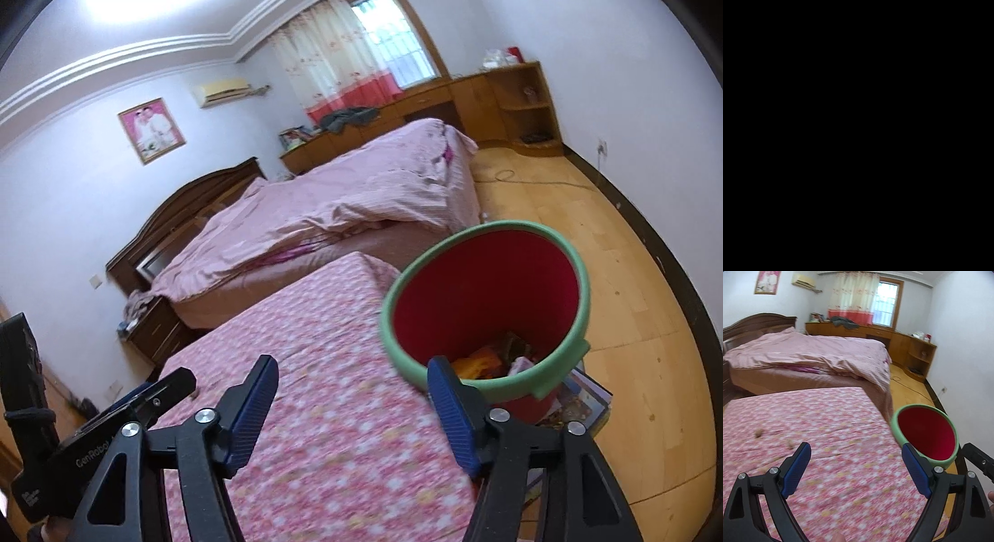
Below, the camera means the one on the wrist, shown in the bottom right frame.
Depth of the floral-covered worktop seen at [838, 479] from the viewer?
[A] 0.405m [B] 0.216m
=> B
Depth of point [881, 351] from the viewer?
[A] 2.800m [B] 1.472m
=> B
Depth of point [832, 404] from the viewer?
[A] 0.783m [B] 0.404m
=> B
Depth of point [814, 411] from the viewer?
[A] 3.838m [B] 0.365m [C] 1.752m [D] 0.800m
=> B
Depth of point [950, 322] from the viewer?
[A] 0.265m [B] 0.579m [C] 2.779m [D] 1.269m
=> D
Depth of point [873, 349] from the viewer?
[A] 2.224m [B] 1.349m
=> B
